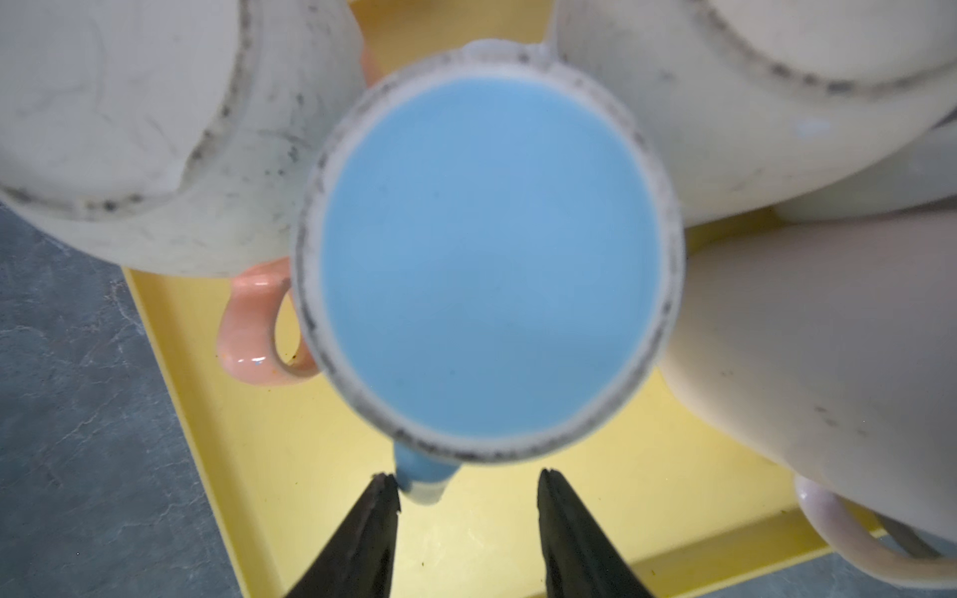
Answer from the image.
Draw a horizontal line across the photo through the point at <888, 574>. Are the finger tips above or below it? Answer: above
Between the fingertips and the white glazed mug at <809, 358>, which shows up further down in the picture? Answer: the fingertips
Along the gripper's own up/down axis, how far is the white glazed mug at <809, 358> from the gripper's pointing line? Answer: 3.8 cm up
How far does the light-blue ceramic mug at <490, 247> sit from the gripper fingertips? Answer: approx. 7.2 cm
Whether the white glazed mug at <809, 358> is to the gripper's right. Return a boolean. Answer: true
